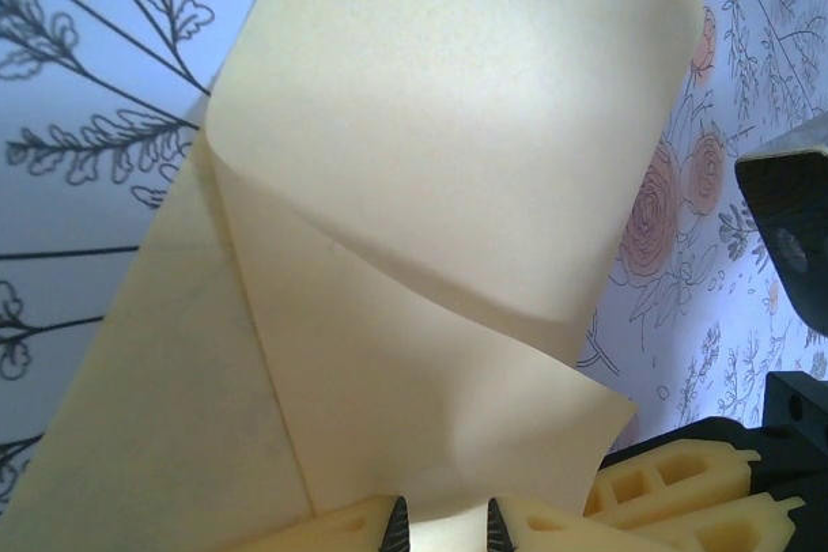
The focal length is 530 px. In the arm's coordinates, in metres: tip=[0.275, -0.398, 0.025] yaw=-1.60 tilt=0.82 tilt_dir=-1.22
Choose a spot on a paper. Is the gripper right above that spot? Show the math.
Paper: at (415, 155)
Spot straight below the gripper: (423, 508)
Gap right in the image ≈ 0.000 m
Gap up in the image ≈ 0.063 m
Image right, in the arm's axes = (cos(yaw), sin(yaw)) = (cos(-1.60), sin(-1.60)) = (-0.029, -1.000)
Image up, in the arm's axes = (-sin(yaw), cos(yaw)) = (1.000, -0.029)
Move = gap right × image right + gap up × image up = 0.000 × (-0.029, -1.000) + 0.063 × (1.000, -0.029) = (0.063, -0.002) m
New position = tip + move = (0.275, -0.398) + (0.063, -0.002) = (0.338, -0.400) m
Length of the move = √(0.063² + (-0.002)²) = 0.063 m
Lined up (within 0.02 m)? 0.063 ≥ 0.02, so no
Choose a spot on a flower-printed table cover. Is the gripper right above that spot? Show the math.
Flower-printed table cover: at (104, 80)
Spot straight below the gripper: (423, 508)
Gap right in the image ≈ -0.044 m
Gap up in the image ≈ 0.068 m
Image right, in the arm's axes = (cos(yaw), sin(yaw)) = (cos(-1.60), sin(-1.60)) = (-0.029, -1.000)
Image up, in the arm's axes = (-sin(yaw), cos(yaw)) = (1.000, -0.029)
Move = gap right × image right + gap up × image up = -0.044 × (-0.029, -1.000) + 0.068 × (1.000, -0.029) = (0.069, 0.042) m
New position = tip + move = (0.275, -0.398) + (0.069, 0.042) = (0.344, -0.356) m
Length of the move = √(0.069² + 0.042²) = 0.081 m
Lined up (within 0.02 m)? 0.081 ≥ 0.02, so no
